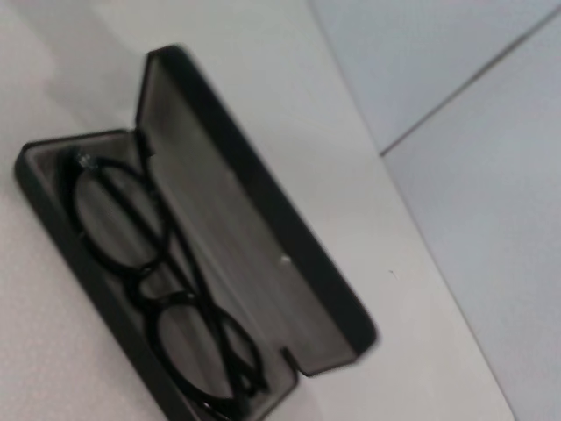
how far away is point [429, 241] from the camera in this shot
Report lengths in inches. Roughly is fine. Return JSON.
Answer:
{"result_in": 18}
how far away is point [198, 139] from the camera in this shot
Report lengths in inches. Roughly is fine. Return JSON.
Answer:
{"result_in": 9}
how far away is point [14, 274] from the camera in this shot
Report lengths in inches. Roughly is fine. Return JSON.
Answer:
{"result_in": 8}
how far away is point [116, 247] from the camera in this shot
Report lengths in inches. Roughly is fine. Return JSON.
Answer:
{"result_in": 9}
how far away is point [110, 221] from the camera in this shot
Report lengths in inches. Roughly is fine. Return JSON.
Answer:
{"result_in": 10}
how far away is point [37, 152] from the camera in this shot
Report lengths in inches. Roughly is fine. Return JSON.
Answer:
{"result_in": 9}
